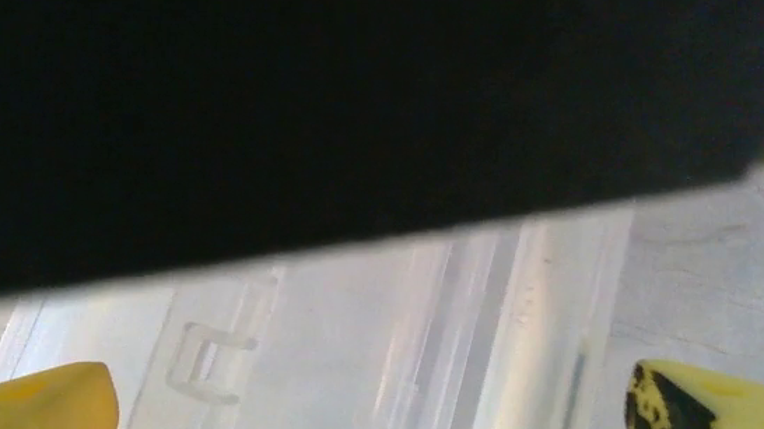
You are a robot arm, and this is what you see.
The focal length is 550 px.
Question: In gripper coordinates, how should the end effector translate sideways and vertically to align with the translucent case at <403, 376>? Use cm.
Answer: right: 1.9 cm and down: 14.0 cm

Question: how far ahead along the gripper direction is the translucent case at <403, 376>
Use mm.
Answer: 139 mm

